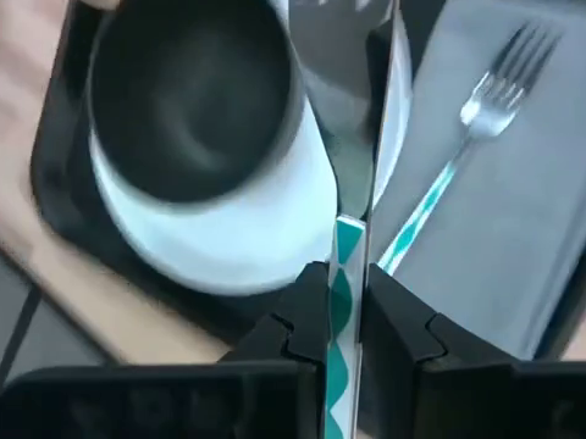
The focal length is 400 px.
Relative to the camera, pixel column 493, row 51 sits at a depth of 9.1 inches.
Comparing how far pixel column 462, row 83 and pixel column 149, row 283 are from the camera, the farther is pixel column 149, row 283.
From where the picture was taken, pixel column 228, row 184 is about 10.4 inches away.
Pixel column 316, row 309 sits 3.0 inches from the camera.
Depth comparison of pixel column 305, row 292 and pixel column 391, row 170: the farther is pixel column 391, row 170.
